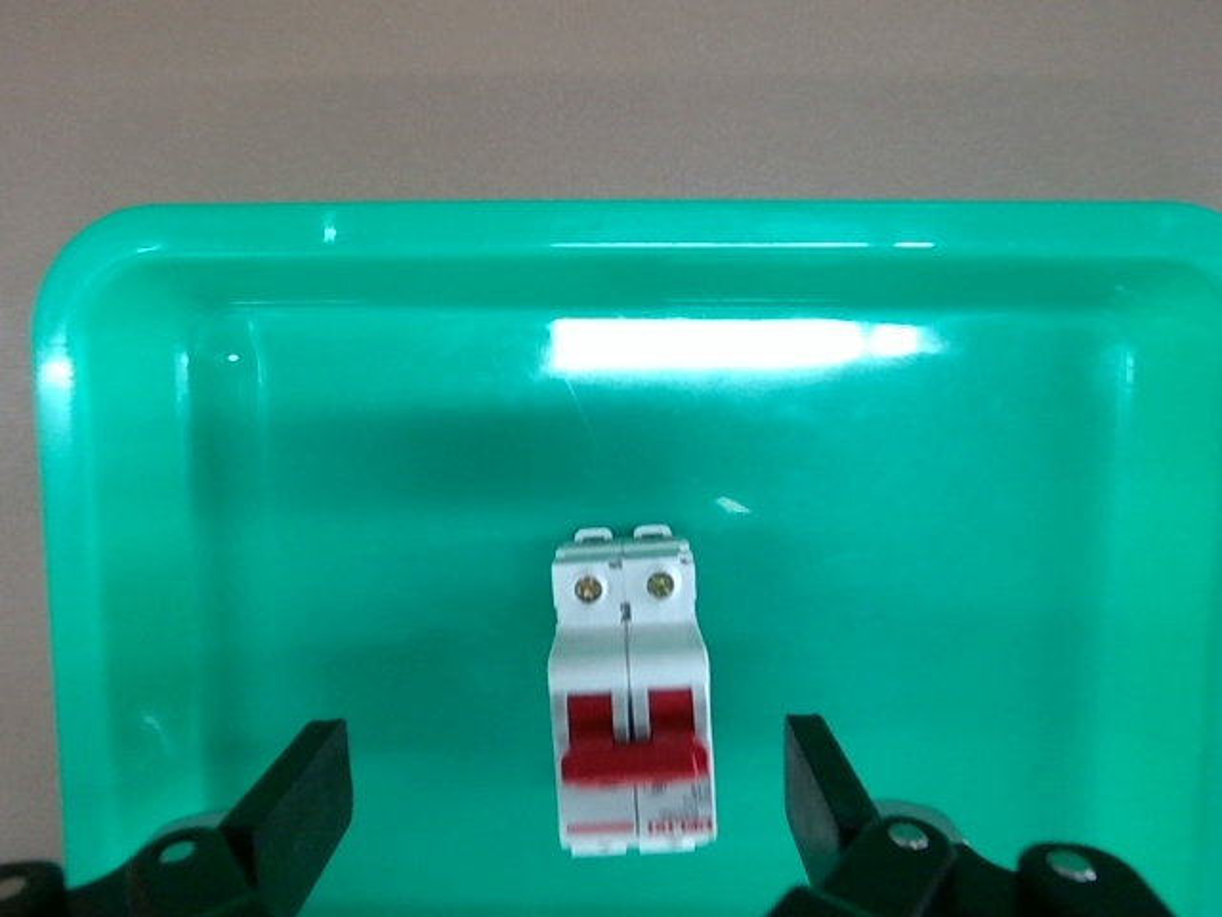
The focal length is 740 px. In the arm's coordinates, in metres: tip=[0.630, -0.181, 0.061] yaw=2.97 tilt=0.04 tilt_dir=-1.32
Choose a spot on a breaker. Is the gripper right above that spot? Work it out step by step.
Breaker: pixel (631, 658)
Where the gripper would land: (566, 730)
Error right in the image ≈ 0.014 m
Error up in the image ≈ 0.015 m
Image right, in the arm's axes = (cos(yaw), sin(yaw)) = (cos(2.97), sin(2.97)) = (-0.985, 0.171)
Image up, in the arm's axes = (-sin(yaw), cos(yaw)) = (-0.171, -0.985)
Move = error right × image right + error up × image up = 0.014 × (-0.985, 0.171) + 0.015 × (-0.171, -0.985) = (-0.016, -0.012) m
Target = tip + move = (0.630, -0.181) + (-0.016, -0.012) = (0.614, -0.193) m
Length of the move = √((-0.016)² + (-0.012)²) = 0.02000 m
Lined up (within 0.02 m)? 0.02000 ≥ 0.02, so no
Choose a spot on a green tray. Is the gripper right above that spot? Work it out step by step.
Green tray: pixel (923, 428)
Where the gripper would land: (566, 730)
Error right in the image ≈ 0.103 m
Error up in the image ≈ 0.063 m
Image right, in the arm's axes = (cos(yaw), sin(yaw)) = (cos(2.97), sin(2.97)) = (-0.985, 0.171)
Image up, in the arm's axes = (-sin(yaw), cos(yaw)) = (-0.171, -0.985)
Move = error right × image right + error up × image up = 0.103 × (-0.985, 0.171) + 0.063 × (-0.171, -0.985) = (-0.112, -0.044) m
Target = tip + move = (0.630, -0.181) + (-0.112, -0.044) = (0.518, -0.225) m
Length of the move = √((-0.112)² + (-0.044)²) = 0.120 m
Lined up (within 0.02 m)? 0.120 ≥ 0.02, so no
